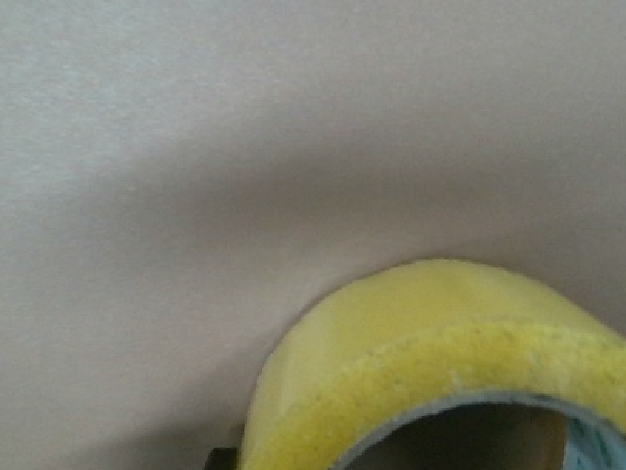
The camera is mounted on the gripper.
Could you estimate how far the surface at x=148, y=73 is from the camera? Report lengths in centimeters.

13.7 centimetres

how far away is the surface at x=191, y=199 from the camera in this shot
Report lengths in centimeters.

14.5 centimetres

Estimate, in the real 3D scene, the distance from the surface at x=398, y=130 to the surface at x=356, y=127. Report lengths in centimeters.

1.0 centimetres

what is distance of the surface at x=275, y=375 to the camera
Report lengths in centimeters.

13.6 centimetres

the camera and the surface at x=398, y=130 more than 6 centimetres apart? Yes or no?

yes

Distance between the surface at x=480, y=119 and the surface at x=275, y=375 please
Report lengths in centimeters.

7.9 centimetres

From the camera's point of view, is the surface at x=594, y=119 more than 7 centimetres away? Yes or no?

yes

